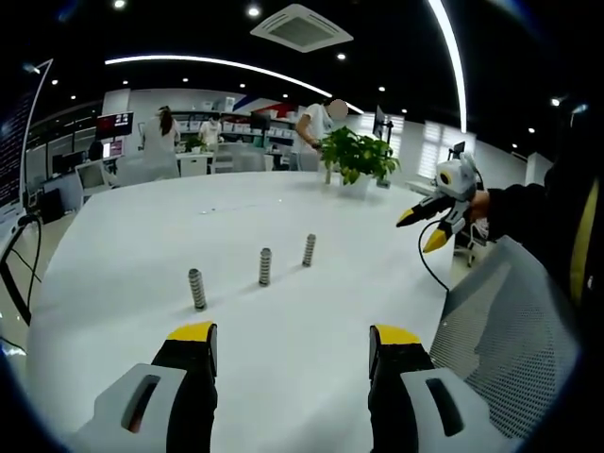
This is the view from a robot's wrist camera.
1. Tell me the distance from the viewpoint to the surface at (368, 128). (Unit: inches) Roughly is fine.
approximately 196 in
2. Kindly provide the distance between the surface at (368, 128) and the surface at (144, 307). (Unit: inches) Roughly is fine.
approximately 244 in
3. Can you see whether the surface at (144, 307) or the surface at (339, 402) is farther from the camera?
the surface at (144, 307)
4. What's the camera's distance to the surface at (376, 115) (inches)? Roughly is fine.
approximately 68 in
